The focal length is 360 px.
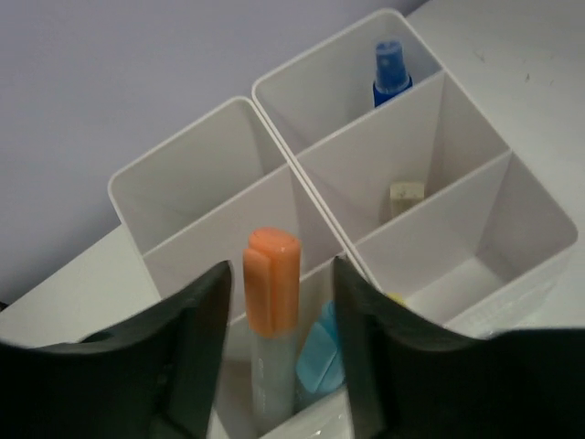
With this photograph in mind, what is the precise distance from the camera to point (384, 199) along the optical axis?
236 millimetres

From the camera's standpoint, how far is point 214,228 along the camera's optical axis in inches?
7.64

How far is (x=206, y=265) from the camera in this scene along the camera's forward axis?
0.204 metres

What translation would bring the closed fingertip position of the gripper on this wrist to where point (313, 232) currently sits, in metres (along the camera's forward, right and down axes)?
(0.049, 0.015, -0.013)

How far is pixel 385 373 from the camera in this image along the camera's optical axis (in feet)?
0.211

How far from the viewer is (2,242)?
37.9 centimetres

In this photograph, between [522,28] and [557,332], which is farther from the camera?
[522,28]

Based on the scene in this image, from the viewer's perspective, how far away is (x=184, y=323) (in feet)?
0.282

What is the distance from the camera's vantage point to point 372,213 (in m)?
0.241

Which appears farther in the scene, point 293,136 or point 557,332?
point 293,136

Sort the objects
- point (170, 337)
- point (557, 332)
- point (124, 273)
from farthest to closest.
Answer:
1. point (124, 273)
2. point (170, 337)
3. point (557, 332)

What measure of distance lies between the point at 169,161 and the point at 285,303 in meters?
0.118

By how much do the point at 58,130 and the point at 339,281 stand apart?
0.345m

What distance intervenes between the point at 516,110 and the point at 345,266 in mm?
261

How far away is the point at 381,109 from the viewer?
189 millimetres

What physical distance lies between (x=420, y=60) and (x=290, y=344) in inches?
6.39

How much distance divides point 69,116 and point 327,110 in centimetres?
26.7

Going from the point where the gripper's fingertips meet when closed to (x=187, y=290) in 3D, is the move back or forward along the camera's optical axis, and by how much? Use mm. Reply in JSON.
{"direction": "back", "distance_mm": 39}

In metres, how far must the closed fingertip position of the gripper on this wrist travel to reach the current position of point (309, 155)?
0.069

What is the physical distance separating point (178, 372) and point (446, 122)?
0.622 ft

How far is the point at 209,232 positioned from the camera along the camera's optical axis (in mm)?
195

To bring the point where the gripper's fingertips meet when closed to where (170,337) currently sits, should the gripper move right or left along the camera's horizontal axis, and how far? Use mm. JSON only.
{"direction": "left", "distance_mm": 21}

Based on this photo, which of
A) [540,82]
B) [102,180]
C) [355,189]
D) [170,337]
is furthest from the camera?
[102,180]

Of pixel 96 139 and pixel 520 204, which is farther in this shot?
pixel 96 139

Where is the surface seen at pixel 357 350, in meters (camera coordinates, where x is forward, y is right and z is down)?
(0.092, 0.016, 0.033)

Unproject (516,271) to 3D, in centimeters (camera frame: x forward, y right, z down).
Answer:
(21.8, 13.6, 3.0)

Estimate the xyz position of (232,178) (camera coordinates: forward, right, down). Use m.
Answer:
(0.225, -0.038, -0.027)
